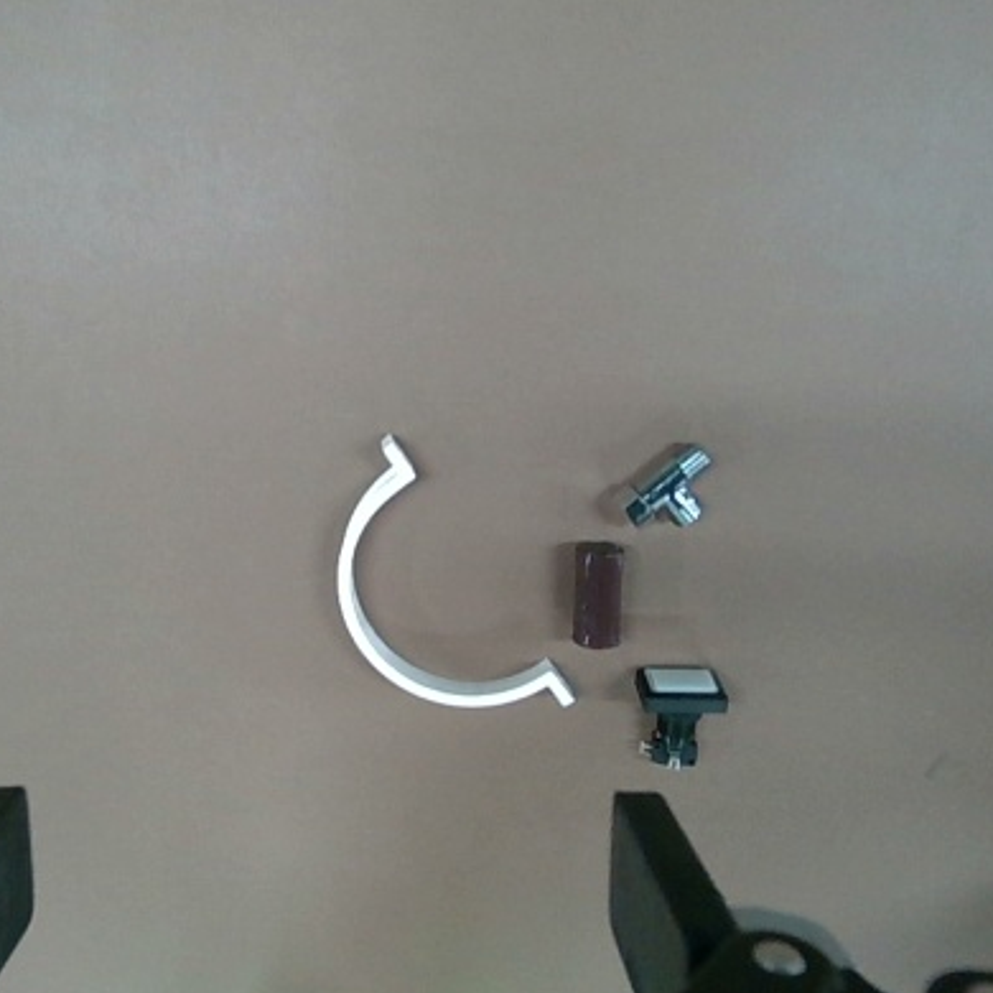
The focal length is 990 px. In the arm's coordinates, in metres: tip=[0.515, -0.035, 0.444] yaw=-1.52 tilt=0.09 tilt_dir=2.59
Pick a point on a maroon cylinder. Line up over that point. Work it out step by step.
Maroon cylinder: pixel (597, 563)
Going straight down, the gripper lands at: (401, 462)
Error right in the image ~ 0.116 m
Error up in the image ~ -0.062 m
Image right, in the arm's axes = (cos(yaw), sin(yaw)) = (cos(-1.52), sin(-1.52)) = (0.051, -0.999)
Image up, in the arm's axes = (-sin(yaw), cos(yaw)) = (0.999, 0.051)
Move = error right * image right + error up * image up = 0.116 * (0.051, -0.999) + (-0.062) * (0.999, 0.051) = (-0.056, -0.119) m
Goal = tip + move = (0.515, -0.035) + (-0.056, -0.119) = (0.459, -0.154) m
Length of the move = sqrt((-0.056)**2 + (-0.119)**2) = 0.132 m
Already lined up (within 0.02 m)? 0.132 >= 0.02, so no
